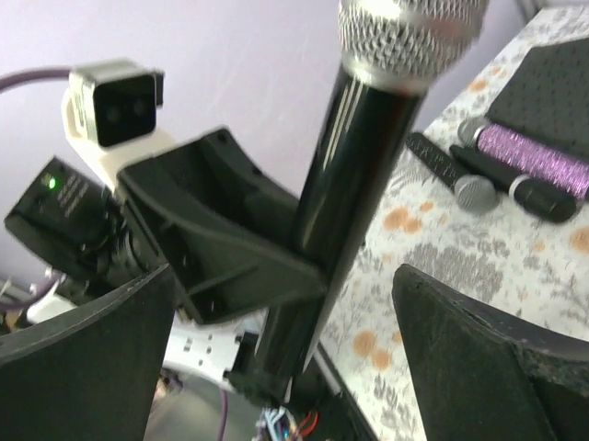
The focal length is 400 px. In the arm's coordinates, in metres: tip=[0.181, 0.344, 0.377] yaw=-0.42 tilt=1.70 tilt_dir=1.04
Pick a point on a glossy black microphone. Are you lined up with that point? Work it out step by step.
Glossy black microphone: at (404, 37)
Where the gripper would land if lowered straight down: below the picture
Gap right in the picture ≈ 0.079 m
Gap up in the picture ≈ 0.035 m
Picture right, in the arm's axes = (cos(yaw), sin(yaw)) = (cos(-0.42), sin(-0.42)) = (0.913, -0.408)
Picture up, in the arm's axes = (-sin(yaw), cos(yaw)) = (0.408, 0.913)
Move = gap right × picture right + gap up × picture up = 0.079 × (0.913, -0.408) + 0.035 × (0.408, 0.913) = (0.086, 0.000) m
Target = tip + move = (0.181, 0.344) + (0.086, 0.000) = (0.267, 0.344) m
Distance to move = √(0.086² + 0.000²) = 0.086 m
Lined up (within 0.02 m)? 0.086 ≥ 0.02, so no
